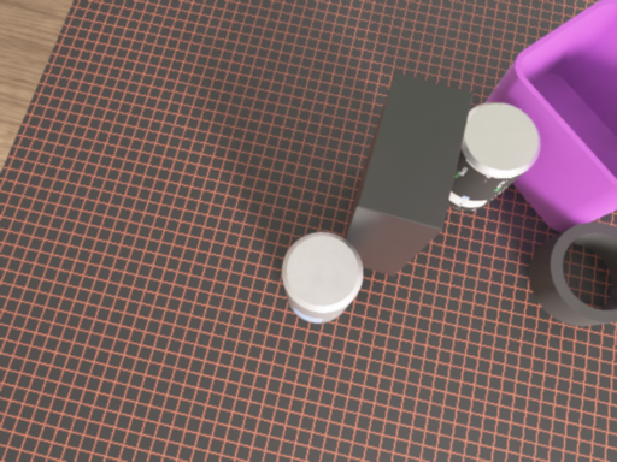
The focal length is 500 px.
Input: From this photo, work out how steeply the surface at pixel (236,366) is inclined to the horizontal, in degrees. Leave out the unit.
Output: 0
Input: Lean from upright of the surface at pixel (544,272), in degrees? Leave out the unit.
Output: 0
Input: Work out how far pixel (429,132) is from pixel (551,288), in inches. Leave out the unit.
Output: 9.2
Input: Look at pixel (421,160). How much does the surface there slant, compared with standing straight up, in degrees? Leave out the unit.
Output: 90
